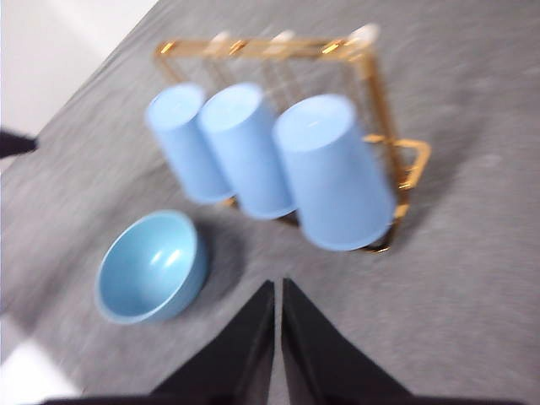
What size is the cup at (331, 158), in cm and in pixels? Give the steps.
Real size ≈ 12.4 cm
Edges: (313, 97), (358, 247)
Size in the image = √((358 − 313)² + (247 − 97)²) = 157 px
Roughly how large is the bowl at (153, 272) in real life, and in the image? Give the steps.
Real size ≈ 11.8 cm
Edges: (97, 273), (206, 259)
Size in the image = √((206 − 97)² + (273 − 259)²) = 110 px
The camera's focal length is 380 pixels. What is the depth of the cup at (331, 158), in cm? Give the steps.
Depth = focal length × real size / size in the image = 380 × 12.4 / 157 = 30.0 cm
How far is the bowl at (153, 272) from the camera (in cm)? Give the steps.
Depth = focal length × real size / size in the image = 380 × 11.8 / 110 = 40.8 cm
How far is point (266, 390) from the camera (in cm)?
10.2
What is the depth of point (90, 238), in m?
0.54
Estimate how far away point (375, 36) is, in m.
0.51
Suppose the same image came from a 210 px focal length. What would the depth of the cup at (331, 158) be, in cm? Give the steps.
Depth = focal length × real size / size in the image = 210 × 12.4 / 157 = 16.6 cm
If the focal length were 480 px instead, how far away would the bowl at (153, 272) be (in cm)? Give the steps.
Depth = focal length × real size / size in the image = 480 × 11.8 / 110 = 51.5 cm
